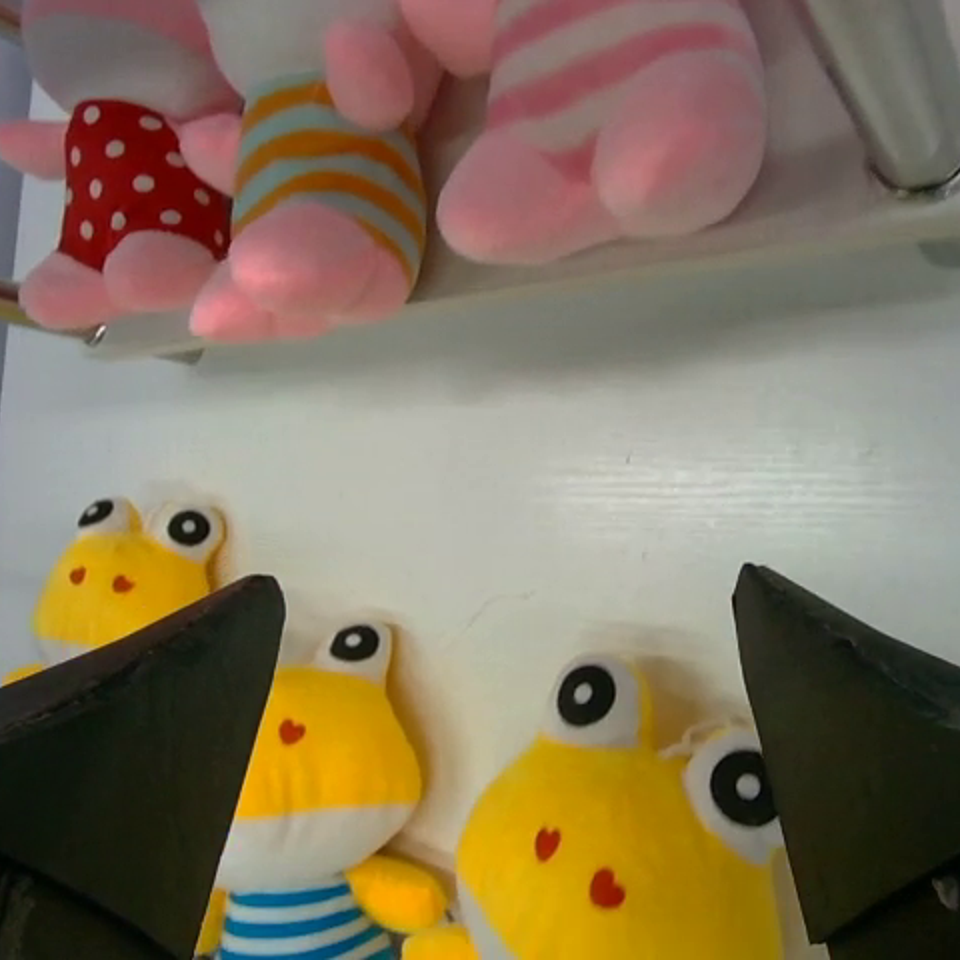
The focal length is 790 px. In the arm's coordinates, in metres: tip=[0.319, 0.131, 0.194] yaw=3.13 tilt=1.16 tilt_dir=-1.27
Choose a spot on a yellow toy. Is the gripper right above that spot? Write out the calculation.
Yellow toy: at (613, 849)
Where the gripper would land: (799, 605)
Error right in the picture ~ -0.040 m
Error up in the picture ~ -0.073 m
Picture right, in the arm's axes = (cos(yaw), sin(yaw)) = (cos(3.13), sin(3.13)) = (-1.000, 0.012)
Picture up, in the arm's axes = (-sin(yaw), cos(yaw)) = (-0.012, -1.000)
Move = error right * picture right + error up * picture up = -0.040 * (-1.000, 0.012) + (-0.073) * (-0.012, -1.000) = (0.041, 0.073) m
Goal = tip + move = (0.319, 0.131) + (0.041, 0.073) = (0.360, 0.204) m
Length of the move = sqrt(0.041**2 + 0.073**2) = 0.084 m
Lined up (within 0.02 m)? 0.084 >= 0.02, so no
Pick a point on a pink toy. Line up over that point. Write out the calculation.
Pink toy: at (127, 65)
Where the gripper would land: (799, 605)
Error right in the picture ~ -0.218 m
Error up in the picture ~ 0.231 m
Picture right, in the arm's axes = (cos(yaw), sin(yaw)) = (cos(3.13), sin(3.13)) = (-1.000, 0.012)
Picture up, in the arm's axes = (-sin(yaw), cos(yaw)) = (-0.012, -1.000)
Move = error right * picture right + error up * picture up = -0.218 * (-1.000, 0.012) + 0.231 * (-0.012, -1.000) = (0.215, -0.234) m
Goal = tip + move = (0.319, 0.131) + (0.215, -0.234) = (0.534, -0.103) m
Length of the move = sqrt(0.215**2 + (-0.234)**2) = 0.318 m
Lined up before the move (within 0.02 m)? 0.318 >= 0.02, so no
